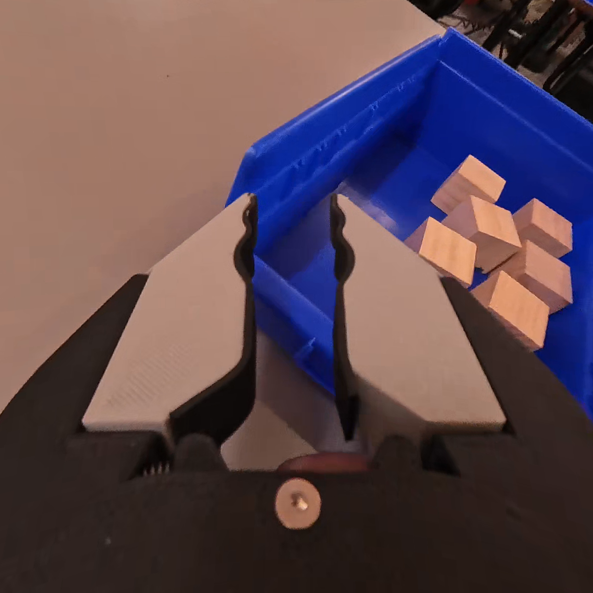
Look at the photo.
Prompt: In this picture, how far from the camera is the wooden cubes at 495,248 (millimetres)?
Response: ~285 millimetres

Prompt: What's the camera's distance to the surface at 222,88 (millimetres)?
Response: ~318 millimetres

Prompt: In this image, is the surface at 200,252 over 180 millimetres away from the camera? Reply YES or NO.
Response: NO

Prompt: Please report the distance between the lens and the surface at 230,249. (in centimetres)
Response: ~10.2 centimetres

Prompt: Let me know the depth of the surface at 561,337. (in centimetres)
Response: ~26.9 centimetres

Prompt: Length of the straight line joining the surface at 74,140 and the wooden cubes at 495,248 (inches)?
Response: ~11.8 inches

